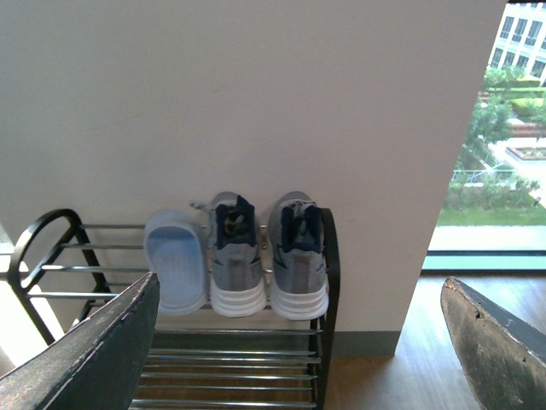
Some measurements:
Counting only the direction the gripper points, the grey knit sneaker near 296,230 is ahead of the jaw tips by 34.0 centimetres.
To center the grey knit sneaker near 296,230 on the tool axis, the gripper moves 2.5 centimetres right and 20.6 centimetres down.
